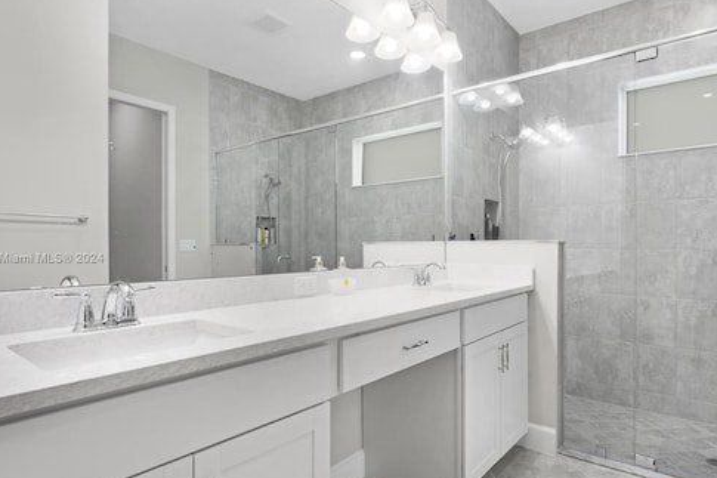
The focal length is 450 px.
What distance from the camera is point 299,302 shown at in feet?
5.30

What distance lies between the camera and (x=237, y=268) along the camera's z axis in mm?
1553

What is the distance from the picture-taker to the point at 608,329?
2.32m

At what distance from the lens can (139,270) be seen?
1307 mm

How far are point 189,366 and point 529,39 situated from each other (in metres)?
3.56

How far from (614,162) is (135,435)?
94.8 inches

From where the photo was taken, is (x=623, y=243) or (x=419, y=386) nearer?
(x=419, y=386)

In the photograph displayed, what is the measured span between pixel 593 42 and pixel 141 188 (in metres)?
3.18

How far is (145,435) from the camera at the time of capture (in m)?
0.78

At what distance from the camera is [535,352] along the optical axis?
2.27 metres

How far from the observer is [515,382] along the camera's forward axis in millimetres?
2053

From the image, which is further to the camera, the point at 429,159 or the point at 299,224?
the point at 429,159

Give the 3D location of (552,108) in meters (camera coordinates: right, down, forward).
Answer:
(1.07, -0.71, 2.43)

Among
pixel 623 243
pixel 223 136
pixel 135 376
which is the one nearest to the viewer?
pixel 135 376

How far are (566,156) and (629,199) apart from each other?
15.4 inches

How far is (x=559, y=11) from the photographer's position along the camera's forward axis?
315 cm

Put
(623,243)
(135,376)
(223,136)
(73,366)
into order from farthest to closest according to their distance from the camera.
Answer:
(623,243), (223,136), (73,366), (135,376)

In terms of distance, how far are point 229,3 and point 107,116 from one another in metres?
0.62

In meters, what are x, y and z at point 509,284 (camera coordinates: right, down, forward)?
(0.76, 0.23, 2.20)

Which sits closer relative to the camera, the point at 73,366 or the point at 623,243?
the point at 73,366

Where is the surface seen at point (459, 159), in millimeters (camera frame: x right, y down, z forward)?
(593, -463, 2615)

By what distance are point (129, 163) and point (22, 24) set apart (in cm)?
37

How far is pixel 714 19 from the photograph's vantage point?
8.79 feet
